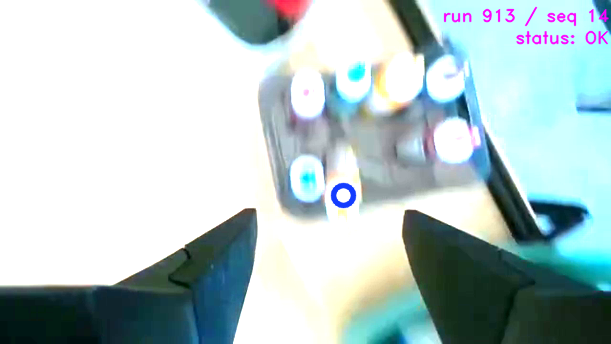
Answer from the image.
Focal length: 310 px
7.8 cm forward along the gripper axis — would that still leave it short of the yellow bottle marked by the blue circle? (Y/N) Y
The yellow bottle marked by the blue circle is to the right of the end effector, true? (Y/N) Y
